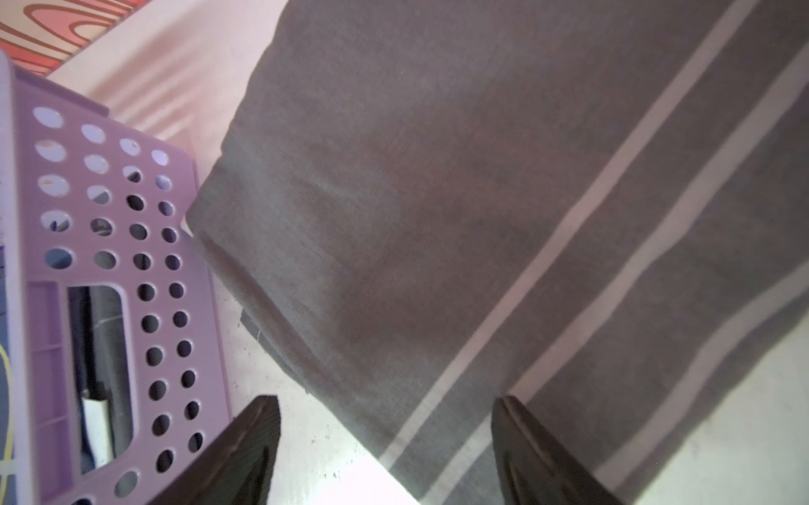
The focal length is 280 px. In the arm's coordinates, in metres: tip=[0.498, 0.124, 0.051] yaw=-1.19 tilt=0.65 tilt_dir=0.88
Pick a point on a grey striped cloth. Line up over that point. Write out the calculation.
Grey striped cloth: at (501, 202)
Where the gripper would land: (412, 391)
Gap right in the picture ~ 0.035 m
Gap up in the picture ~ 0.069 m
Picture right, in the arm's axes = (cos(yaw), sin(yaw)) = (cos(-1.19), sin(-1.19)) = (0.372, -0.928)
Picture up, in the arm's axes = (-sin(yaw), cos(yaw)) = (0.928, 0.372)
Move = gap right * picture right + gap up * picture up = 0.035 * (0.372, -0.928) + 0.069 * (0.928, 0.372) = (0.077, -0.007) m
New position = tip + move = (0.498, 0.124) + (0.077, -0.007) = (0.575, 0.117) m
Distance to move = sqrt(0.077**2 + (-0.007)**2) = 0.077 m
Lined up before moving (within 0.02 m)? 0.077 >= 0.02, so no
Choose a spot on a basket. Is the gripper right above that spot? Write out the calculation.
Basket: at (71, 156)
Where the gripper would land: (412, 391)
Gap right in the picture ~ -0.139 m
Gap up in the picture ~ 0.090 m
Picture right, in the arm's axes = (cos(yaw), sin(yaw)) = (cos(-1.19), sin(-1.19)) = (0.372, -0.928)
Picture up, in the arm's axes = (-sin(yaw), cos(yaw)) = (0.928, 0.372)
Move = gap right * picture right + gap up * picture up = -0.139 * (0.372, -0.928) + 0.090 * (0.928, 0.372) = (0.032, 0.162) m
New position = tip + move = (0.498, 0.124) + (0.032, 0.162) = (0.530, 0.286) m
Distance to move = sqrt(0.032**2 + 0.162**2) = 0.165 m
Lined up (within 0.02 m)? 0.165 >= 0.02, so no
